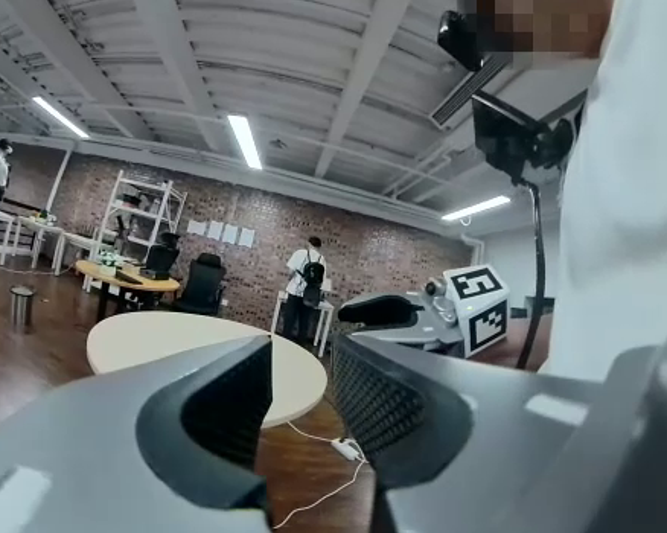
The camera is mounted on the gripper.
Q: Is the separation between the table at 165,335 and the camera under 0.3m? (Use "unknown" if it's out of view.)
A: nope
Q: Is the distance from the camera to pixel 501,66 smaller than the distance from the camera to pixel 194,127?
A: yep
Q: At what distance from the camera does pixel 224,221 appear?
A: 2.68m
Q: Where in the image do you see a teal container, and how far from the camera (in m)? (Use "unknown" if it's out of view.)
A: unknown
